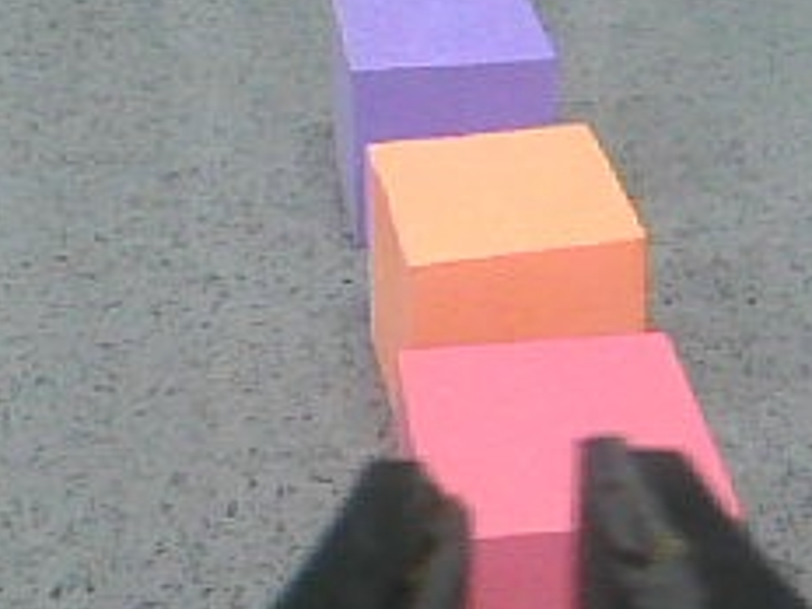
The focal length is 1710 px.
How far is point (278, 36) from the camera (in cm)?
64.3
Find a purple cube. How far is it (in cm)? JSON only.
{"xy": [449, 57], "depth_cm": 49.7}
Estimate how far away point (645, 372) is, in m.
0.363
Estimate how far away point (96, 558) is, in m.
0.398
